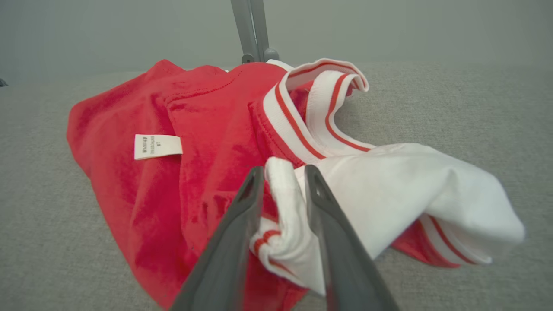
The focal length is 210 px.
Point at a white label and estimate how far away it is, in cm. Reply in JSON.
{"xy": [154, 146], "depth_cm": 16.1}
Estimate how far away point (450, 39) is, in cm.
48.6
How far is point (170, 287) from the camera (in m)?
0.115
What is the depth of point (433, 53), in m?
0.516
